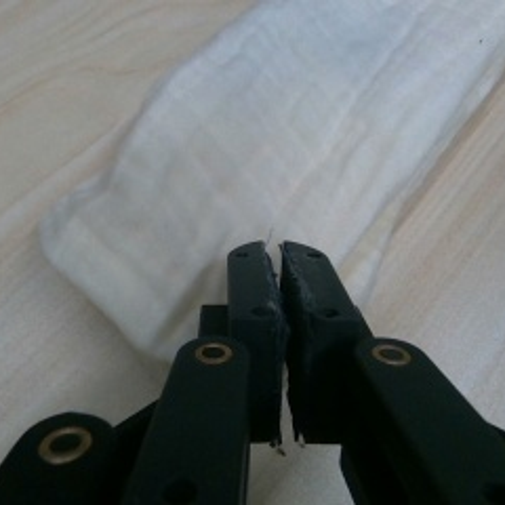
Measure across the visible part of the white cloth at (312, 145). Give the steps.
Actual span ≈ 7.8 cm
Opposite edges: (205, 51), (396, 218)
Span in pixels = √((396 - 205)² + (218 - 51)²) = 254 px
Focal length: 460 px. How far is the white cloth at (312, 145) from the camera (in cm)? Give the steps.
Distance = focal length × actual span / span in pixels = 460 × 7.8 / 254 = 14.1 cm
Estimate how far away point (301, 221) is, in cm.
11.5
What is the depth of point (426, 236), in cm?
13.3
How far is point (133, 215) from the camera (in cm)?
11.1
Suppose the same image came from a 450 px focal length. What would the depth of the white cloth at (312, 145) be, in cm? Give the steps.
Distance = focal length × actual span / span in pixels = 450 × 7.8 / 254 = 13.8 cm
